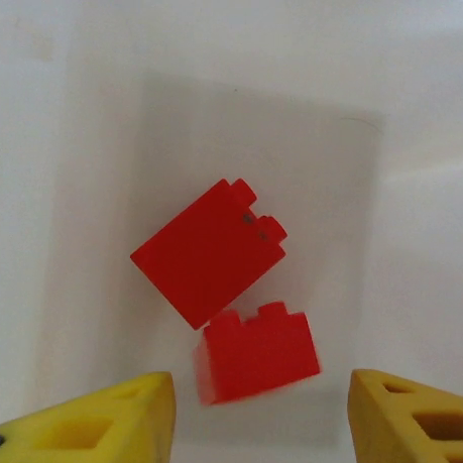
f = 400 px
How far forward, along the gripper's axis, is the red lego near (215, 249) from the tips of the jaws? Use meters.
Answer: 0.04
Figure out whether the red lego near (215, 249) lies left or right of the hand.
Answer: left
